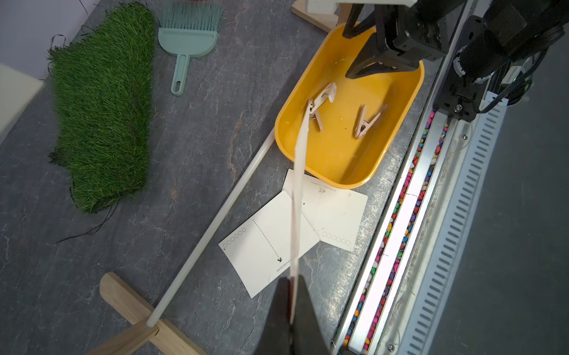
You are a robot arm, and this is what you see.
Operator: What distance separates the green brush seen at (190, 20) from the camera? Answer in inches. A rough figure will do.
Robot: It's about 16 inches away.
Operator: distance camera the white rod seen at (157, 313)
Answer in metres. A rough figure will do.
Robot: Roughly 0.31 metres from the viewpoint.
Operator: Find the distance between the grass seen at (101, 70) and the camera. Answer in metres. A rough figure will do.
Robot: The depth is 0.35 metres.
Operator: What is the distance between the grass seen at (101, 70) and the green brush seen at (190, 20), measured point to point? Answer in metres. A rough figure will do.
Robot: Straight line: 0.19 metres.
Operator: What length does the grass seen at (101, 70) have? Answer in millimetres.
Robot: around 328 millimetres
